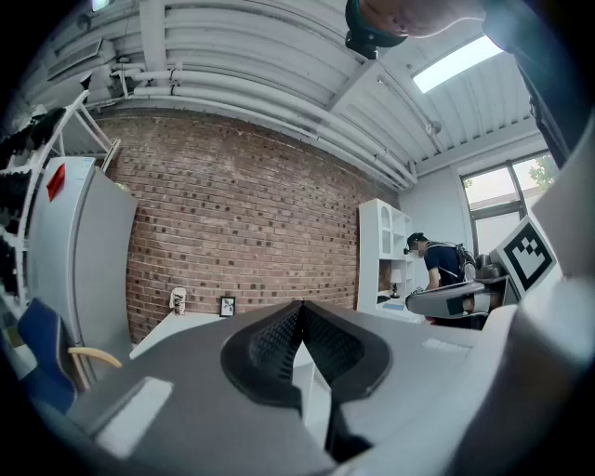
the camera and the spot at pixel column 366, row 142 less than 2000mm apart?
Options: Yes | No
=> Yes
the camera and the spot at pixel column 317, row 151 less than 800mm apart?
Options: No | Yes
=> No
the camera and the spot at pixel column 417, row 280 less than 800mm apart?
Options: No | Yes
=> No
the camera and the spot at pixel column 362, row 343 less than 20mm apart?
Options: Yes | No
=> No
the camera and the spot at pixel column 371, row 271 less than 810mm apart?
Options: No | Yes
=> No
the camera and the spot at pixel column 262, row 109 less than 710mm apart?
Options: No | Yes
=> No
